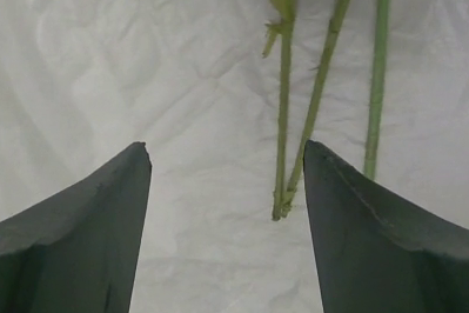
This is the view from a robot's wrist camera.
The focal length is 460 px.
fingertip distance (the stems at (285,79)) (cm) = 8.6
